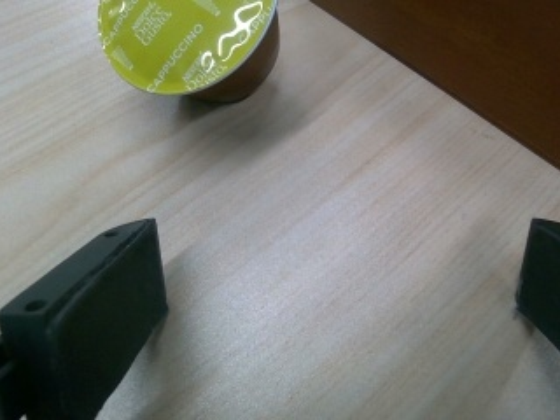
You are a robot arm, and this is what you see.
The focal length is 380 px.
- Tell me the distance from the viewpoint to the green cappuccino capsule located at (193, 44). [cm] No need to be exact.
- 10 cm
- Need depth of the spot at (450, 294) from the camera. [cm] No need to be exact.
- 10 cm
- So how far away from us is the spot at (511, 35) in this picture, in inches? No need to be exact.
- 4 in
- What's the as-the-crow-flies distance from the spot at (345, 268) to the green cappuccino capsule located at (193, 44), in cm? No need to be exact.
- 7 cm
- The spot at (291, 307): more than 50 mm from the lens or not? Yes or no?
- yes
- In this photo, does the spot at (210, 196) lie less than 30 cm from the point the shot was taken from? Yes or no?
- yes
